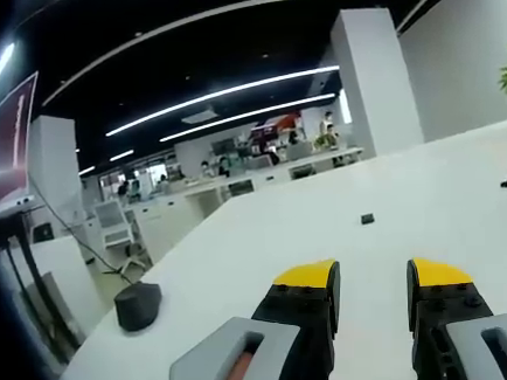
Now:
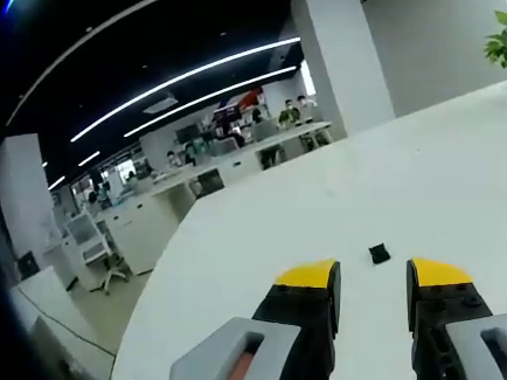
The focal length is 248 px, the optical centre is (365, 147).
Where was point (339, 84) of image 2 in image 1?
[373, 113]
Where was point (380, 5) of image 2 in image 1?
[415, 38]
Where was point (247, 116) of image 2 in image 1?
[283, 137]
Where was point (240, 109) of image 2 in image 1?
[277, 130]
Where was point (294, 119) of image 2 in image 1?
[330, 145]
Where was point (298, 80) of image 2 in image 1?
[336, 107]
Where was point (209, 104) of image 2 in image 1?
[247, 122]
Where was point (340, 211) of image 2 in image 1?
[351, 199]
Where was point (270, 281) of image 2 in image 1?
[288, 235]
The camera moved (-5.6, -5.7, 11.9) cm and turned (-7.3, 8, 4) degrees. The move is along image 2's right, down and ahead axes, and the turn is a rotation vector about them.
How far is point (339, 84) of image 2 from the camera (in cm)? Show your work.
Match in image 1: (373, 113)
Lens distortion: small
With the camera's turn undone = (373, 113) rotated by (7.3, -8, -4) degrees = (334, 80)
Disparity in x = 334 - 339 = -5 px, too small to triangulate
Depth ≈ 292.4 cm
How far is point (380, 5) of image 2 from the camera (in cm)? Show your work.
Match in image 1: (415, 38)
Lens distortion: too large to triangulate
Depth ≈ 335.0 cm
